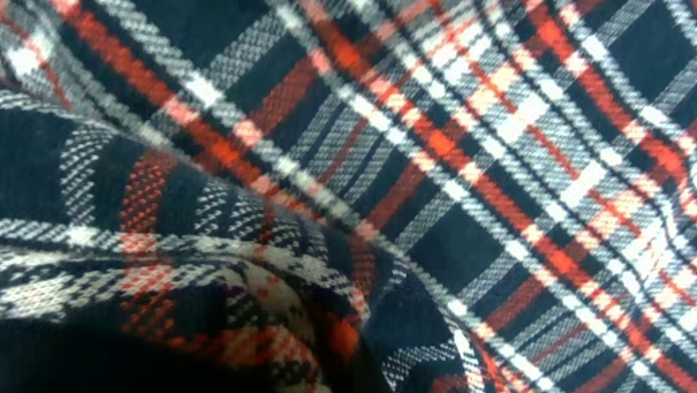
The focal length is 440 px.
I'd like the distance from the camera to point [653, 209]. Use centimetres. 14.4 cm.
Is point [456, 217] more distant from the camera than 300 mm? Nope.
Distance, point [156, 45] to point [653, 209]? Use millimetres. 157 mm.
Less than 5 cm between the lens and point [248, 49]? Nope.
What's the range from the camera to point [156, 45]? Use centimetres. 11.0 cm.
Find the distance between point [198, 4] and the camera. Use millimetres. 109 mm.
